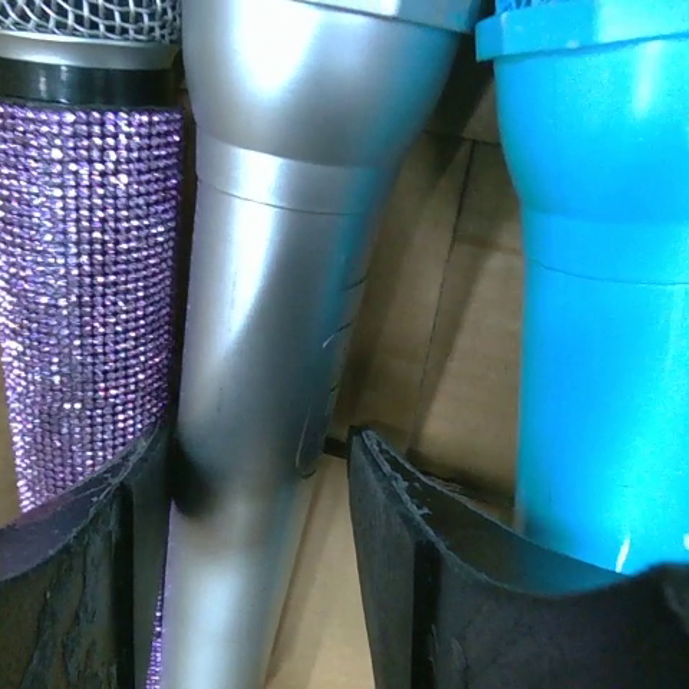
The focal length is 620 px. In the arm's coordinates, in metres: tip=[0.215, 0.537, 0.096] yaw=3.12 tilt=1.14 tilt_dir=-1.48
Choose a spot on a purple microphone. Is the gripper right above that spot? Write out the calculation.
Purple microphone: pixel (85, 260)
Spot straight below the gripper: (261, 434)
Gap right in the image ~ -0.024 m
Gap up in the image ~ 0.029 m
Image right, in the arm's axes = (cos(yaw), sin(yaw)) = (cos(3.12), sin(3.12)) = (-1.000, 0.022)
Image up, in the arm's axes = (-sin(yaw), cos(yaw)) = (-0.022, -1.000)
Move = gap right * image right + gap up * image up = -0.024 * (-1.000, 0.022) + 0.029 * (-0.022, -1.000) = (0.023, -0.030) m
Target = tip + move = (0.215, 0.537) + (0.023, -0.030) = (0.238, 0.507) m
Distance to move = sqrt(0.023**2 + (-0.030)**2) = 0.038 m
Lined up (within 0.02 m)? 0.038 >= 0.02, so no
